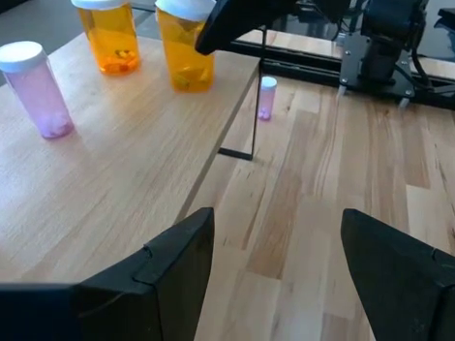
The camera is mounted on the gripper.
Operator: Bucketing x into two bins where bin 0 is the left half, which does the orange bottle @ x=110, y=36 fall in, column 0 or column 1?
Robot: Column 0.
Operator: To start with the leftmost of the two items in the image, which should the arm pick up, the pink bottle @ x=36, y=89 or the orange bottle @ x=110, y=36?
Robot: The pink bottle.
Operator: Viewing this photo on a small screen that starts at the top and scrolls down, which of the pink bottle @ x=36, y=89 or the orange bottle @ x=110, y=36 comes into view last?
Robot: The pink bottle.
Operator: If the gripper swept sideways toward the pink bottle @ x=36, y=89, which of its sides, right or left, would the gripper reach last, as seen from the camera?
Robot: Left.
